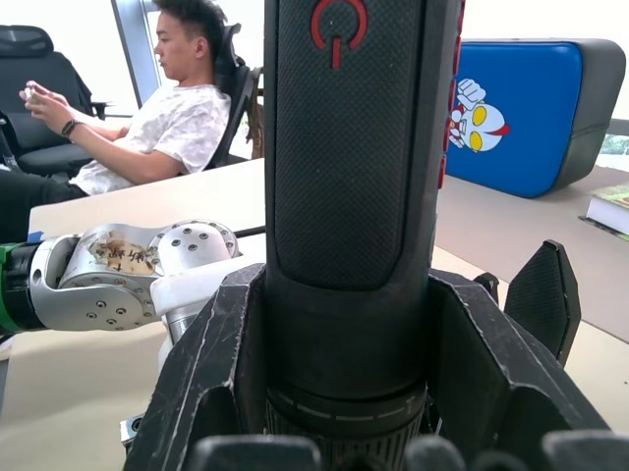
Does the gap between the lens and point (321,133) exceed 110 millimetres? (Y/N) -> N
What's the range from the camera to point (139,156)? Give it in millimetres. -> Estimated at 1135 millimetres.
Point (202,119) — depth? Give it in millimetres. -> Its depth is about 1218 millimetres.
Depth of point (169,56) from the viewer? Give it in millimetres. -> About 1238 millimetres from the camera.
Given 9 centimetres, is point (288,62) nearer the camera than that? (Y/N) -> Y
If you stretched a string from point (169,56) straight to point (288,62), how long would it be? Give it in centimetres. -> Estimated: 138.1 centimetres.
